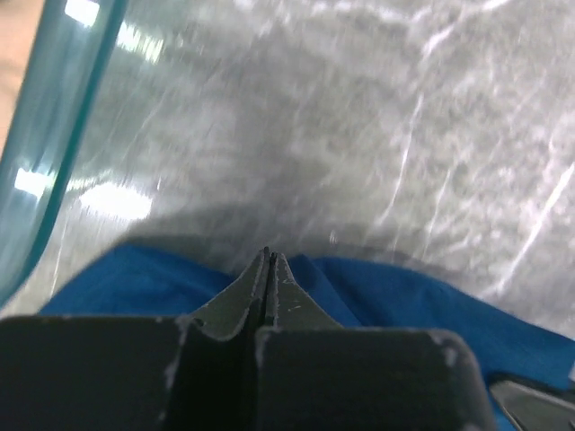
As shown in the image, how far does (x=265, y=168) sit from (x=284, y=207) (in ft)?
0.08

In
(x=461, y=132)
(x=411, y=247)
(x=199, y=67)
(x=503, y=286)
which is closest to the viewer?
(x=199, y=67)

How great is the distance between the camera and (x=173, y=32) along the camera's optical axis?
15.4 cm

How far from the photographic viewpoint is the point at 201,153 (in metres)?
0.18

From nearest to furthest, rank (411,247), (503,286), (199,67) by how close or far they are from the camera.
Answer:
1. (199,67)
2. (411,247)
3. (503,286)

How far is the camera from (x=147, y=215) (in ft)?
0.59

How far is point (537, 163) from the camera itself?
0.746 ft

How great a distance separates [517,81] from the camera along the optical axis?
0.662 ft

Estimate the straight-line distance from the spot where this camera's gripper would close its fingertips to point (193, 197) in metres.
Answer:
0.06

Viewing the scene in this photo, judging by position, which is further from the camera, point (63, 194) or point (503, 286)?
point (503, 286)

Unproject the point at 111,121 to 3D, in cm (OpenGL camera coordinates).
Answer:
(-8.0, 4.4, -16.1)

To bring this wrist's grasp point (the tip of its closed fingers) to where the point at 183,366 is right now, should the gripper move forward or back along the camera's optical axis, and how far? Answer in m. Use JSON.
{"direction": "back", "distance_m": 0.112}

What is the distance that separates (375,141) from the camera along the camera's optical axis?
7.68 inches

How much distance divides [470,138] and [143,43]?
0.18 metres

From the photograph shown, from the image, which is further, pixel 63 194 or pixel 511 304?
pixel 511 304

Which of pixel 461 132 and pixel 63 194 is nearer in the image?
pixel 63 194

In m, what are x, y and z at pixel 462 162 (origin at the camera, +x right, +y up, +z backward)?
(0.107, 0.034, -0.213)

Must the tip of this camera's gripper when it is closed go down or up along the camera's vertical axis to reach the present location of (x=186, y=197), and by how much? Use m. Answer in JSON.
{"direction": "up", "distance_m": 0.028}

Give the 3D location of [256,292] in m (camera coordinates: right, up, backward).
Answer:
(-0.008, -0.021, -0.097)

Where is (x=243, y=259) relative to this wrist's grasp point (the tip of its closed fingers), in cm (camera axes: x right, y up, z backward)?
(-1.8, -0.7, -5.4)

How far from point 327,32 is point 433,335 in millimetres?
169

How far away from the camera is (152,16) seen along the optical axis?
5.89 inches

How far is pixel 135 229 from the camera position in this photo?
182 millimetres

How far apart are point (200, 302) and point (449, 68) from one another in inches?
7.35

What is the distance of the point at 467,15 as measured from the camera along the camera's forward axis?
7.13 inches

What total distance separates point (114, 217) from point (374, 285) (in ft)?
0.49
